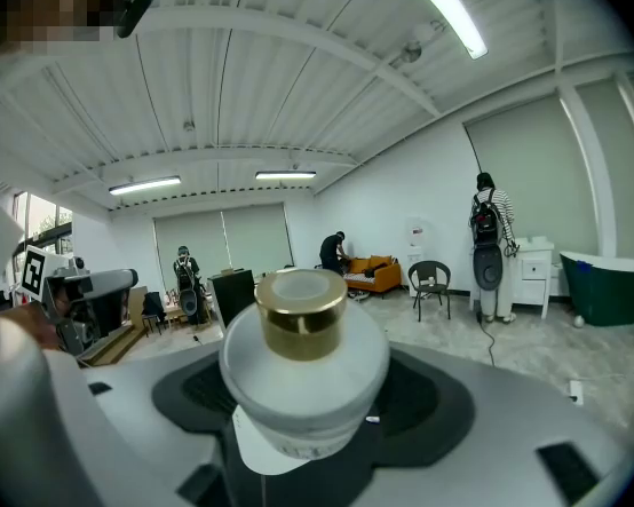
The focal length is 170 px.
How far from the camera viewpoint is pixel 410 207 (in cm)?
280.4

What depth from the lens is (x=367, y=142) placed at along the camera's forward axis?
9.415 feet

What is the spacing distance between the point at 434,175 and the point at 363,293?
2.365 meters

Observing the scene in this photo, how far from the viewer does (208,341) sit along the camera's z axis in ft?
7.137

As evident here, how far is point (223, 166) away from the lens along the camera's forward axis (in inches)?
106.82

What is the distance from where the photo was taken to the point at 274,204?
4.745 meters

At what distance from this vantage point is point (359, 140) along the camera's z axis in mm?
2762

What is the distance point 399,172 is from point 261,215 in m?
3.522

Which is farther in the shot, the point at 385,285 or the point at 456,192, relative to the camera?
the point at 385,285

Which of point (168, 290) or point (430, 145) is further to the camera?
point (168, 290)

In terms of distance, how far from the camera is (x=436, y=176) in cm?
230.7

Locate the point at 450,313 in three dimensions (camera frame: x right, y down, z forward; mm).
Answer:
(1751, 759, 1888)

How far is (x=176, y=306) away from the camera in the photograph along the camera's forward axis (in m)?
2.905

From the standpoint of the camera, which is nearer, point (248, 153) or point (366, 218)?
point (248, 153)

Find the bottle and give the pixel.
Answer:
(304, 367)

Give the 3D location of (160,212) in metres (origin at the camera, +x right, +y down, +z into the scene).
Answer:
(-3.753, -1.036, 3.216)

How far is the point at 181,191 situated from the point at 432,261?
486.9 cm

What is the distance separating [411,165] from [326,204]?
8.235 ft
